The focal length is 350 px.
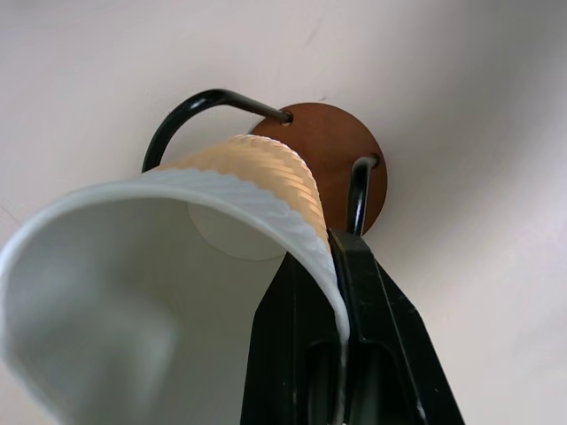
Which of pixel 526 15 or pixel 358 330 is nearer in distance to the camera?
pixel 358 330

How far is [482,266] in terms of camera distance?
0.234 metres

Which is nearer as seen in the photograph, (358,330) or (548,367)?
(358,330)

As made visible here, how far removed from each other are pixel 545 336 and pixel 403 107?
0.603ft

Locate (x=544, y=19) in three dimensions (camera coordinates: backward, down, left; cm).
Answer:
(-19.8, -11.2, -15.0)

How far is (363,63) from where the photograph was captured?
222 mm

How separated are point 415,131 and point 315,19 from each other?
9.7cm

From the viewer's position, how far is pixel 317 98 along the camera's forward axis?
0.232 m

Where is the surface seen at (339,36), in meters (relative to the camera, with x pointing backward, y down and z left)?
(-0.222, -0.113, -0.036)

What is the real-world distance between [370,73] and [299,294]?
19.7cm

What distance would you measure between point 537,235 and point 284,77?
0.637ft

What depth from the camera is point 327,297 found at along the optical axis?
0.063 meters

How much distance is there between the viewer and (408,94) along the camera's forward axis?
8.68 inches

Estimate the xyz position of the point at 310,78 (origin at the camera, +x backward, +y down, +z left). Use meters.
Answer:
(-0.230, -0.090, -0.018)

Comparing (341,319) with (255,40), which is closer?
(341,319)

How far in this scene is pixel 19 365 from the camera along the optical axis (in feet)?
0.205

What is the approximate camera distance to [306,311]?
6.2 cm

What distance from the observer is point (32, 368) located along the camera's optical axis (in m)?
0.064

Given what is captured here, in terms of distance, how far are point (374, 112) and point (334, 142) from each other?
0.104ft

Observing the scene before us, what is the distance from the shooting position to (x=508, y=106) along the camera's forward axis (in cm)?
21.0

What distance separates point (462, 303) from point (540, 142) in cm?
11.5
